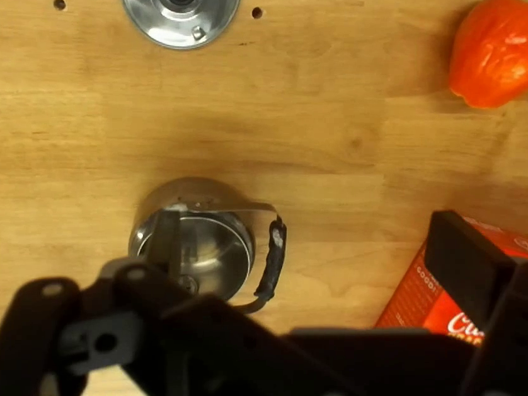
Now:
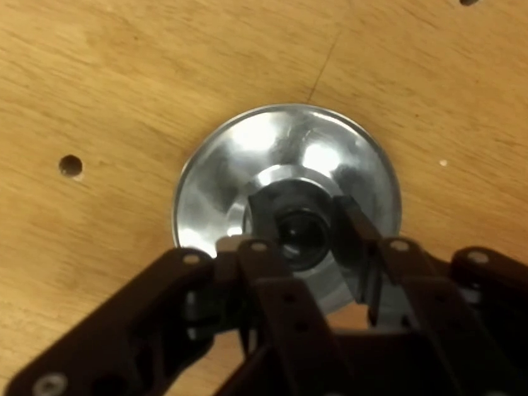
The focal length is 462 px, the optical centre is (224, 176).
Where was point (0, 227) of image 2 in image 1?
[40, 51]
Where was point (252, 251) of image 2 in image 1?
on the gripper
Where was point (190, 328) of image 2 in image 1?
on the gripper
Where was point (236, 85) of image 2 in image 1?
out of view
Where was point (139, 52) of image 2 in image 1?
out of view
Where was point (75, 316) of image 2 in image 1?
[95, 86]
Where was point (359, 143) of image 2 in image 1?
out of view
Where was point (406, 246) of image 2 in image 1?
on the gripper
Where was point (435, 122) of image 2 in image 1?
out of view
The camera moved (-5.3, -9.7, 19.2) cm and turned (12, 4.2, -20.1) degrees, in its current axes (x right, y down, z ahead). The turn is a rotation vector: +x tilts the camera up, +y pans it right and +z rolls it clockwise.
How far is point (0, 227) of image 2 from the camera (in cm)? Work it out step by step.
Match in image 1: (40, 51)
Lens distortion: small
With the camera's turn undone = (40, 51) rotated by (-12, -4.2, 20.1) degrees = (47, 87)
Shift in y = 87 - 227 = -140 px
Pixels from centre = 87 - 176 = -89 px
Depth = (focal length * move down - pixels from centre * move ahead) / shift = (462 * (-9.7) - (-89) * 19.2) / (-140) = (-4481.4 - (-1708.8)) / (-140) = -2772.6 / (-140) = 19.8 cm
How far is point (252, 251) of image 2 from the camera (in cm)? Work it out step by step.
Match in image 1: it moves with the camera, so can't triangulate
Depth ~ 12.4 cm
